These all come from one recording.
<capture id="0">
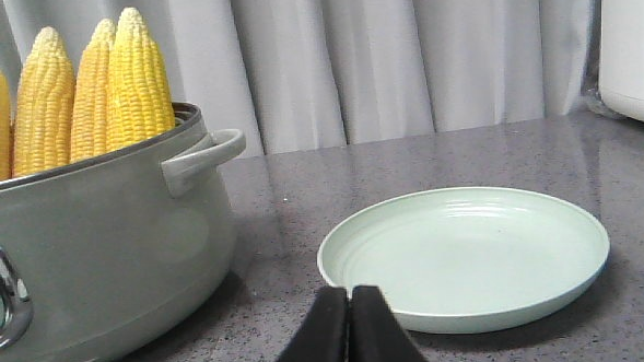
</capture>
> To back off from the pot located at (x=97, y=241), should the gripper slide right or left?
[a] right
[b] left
a
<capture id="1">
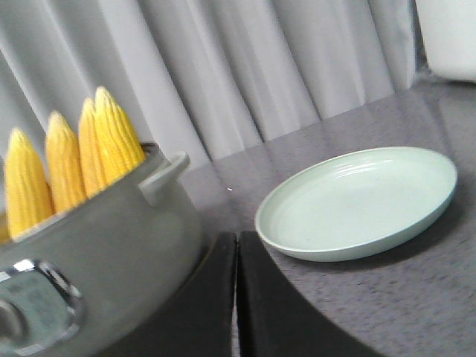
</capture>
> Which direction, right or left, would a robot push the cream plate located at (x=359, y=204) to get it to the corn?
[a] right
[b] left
b
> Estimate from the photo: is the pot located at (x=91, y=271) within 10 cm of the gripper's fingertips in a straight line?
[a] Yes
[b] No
b
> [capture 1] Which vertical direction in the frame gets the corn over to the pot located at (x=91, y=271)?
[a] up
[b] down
b
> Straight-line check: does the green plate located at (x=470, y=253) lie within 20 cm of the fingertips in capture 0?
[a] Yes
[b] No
b
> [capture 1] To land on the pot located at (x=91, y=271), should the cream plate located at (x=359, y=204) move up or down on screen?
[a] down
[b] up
a
